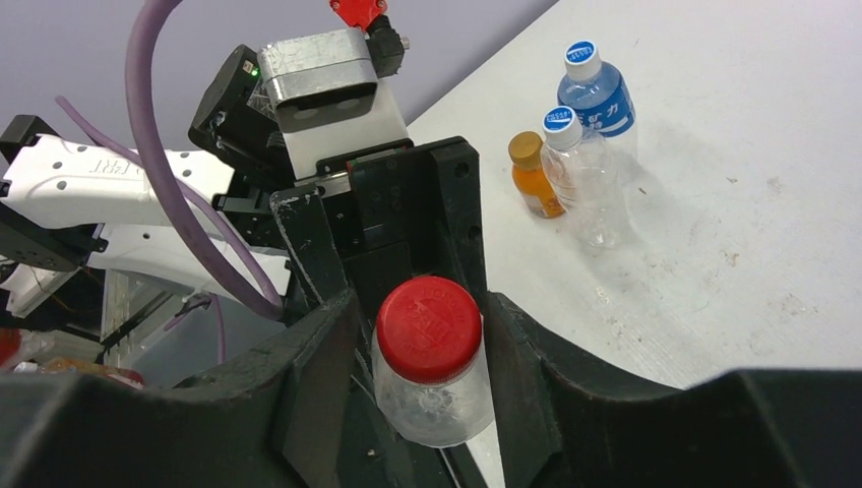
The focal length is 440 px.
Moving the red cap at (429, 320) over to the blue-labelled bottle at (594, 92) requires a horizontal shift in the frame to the right.
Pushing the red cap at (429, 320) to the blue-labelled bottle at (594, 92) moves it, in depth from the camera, farther
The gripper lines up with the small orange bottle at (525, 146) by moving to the right.
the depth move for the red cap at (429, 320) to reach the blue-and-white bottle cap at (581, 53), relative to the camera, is farther
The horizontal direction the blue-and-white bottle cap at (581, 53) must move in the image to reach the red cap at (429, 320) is left.
